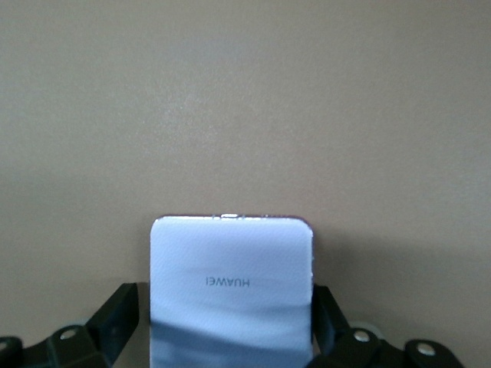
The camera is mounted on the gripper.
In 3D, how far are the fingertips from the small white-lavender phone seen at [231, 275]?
approx 4.2 cm
